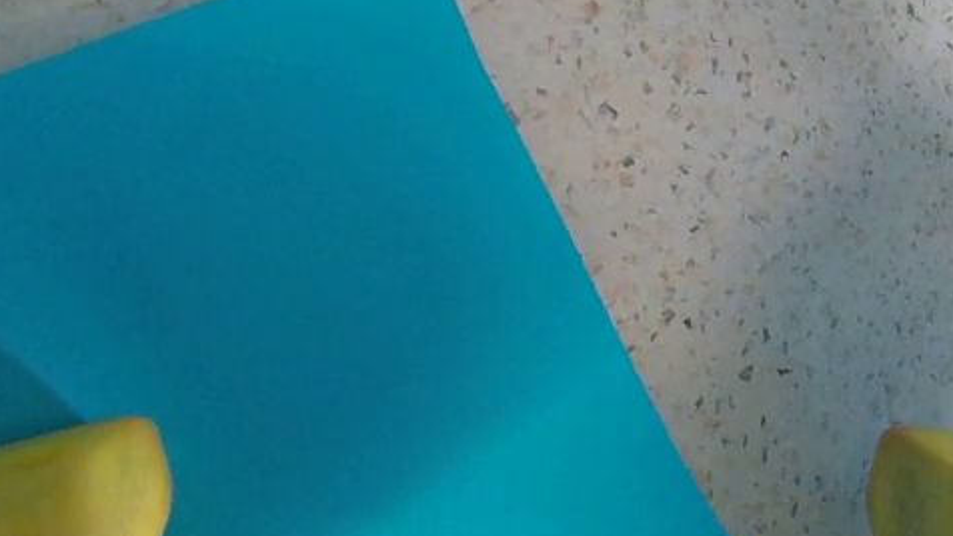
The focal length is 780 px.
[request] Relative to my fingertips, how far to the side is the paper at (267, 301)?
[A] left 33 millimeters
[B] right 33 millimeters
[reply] A
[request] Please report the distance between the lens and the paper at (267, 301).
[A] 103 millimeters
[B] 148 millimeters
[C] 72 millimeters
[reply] A
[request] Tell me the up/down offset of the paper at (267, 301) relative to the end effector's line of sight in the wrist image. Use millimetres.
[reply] Up 12 millimeters.
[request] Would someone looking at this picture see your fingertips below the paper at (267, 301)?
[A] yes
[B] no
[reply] A
